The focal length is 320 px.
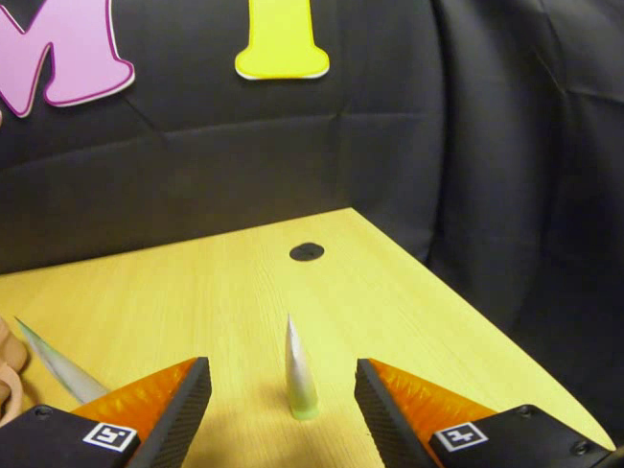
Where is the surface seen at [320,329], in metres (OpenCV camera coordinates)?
(0.011, 0.119, 0.322)

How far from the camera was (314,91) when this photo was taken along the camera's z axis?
47.3 centimetres

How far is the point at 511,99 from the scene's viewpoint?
460mm

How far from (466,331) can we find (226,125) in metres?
0.469

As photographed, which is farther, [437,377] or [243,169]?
[243,169]

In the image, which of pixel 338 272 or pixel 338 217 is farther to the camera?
pixel 338 217

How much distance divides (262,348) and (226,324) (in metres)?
0.063

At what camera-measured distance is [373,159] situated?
588mm

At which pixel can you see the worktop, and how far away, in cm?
(199, 308), 36.6 cm

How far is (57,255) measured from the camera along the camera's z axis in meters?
0.452

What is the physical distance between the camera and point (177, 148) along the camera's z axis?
437 millimetres

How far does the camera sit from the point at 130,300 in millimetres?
378

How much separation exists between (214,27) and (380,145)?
0.392 m

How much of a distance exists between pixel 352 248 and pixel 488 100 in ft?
1.488

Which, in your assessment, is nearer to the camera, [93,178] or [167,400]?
[167,400]

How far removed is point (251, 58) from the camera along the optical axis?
15.89 inches

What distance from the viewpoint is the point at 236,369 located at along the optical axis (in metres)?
0.271

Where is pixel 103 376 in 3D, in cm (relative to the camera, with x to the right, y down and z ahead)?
(-22.3, 18.1, 24.3)
